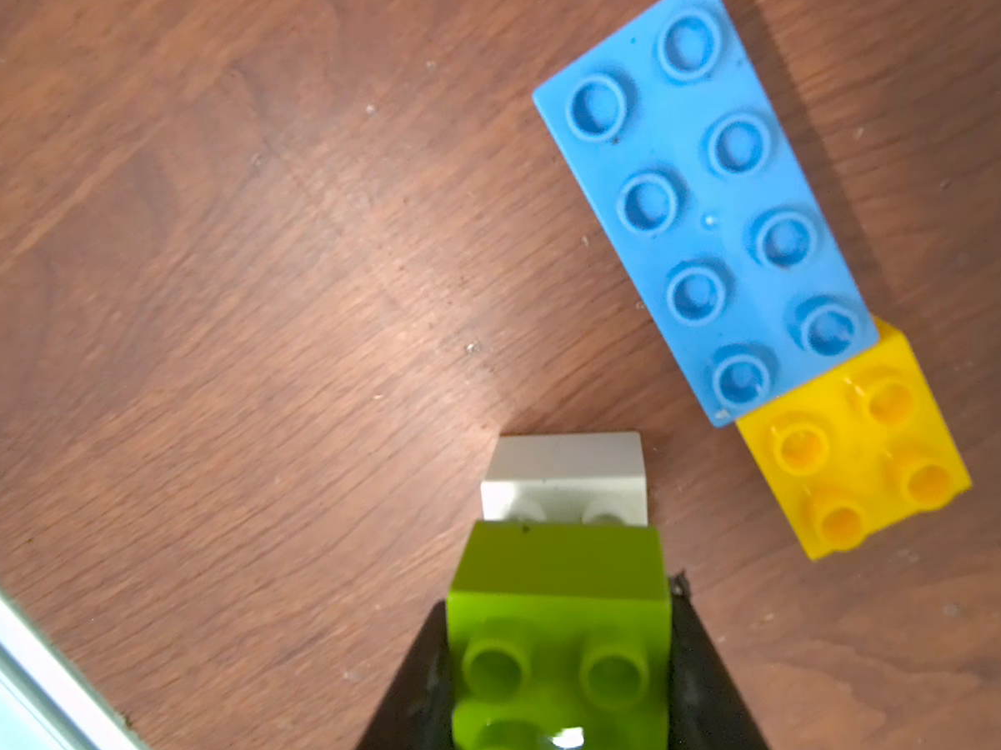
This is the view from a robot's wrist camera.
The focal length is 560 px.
grip width for the square yellow brick at pixel 855,462: 3 centimetres
direct distance the square yellow brick at pixel 855,462–the long blue brick at pixel 703,197: 5 centimetres
the white brick at pixel 563,472 depth: 11 centimetres
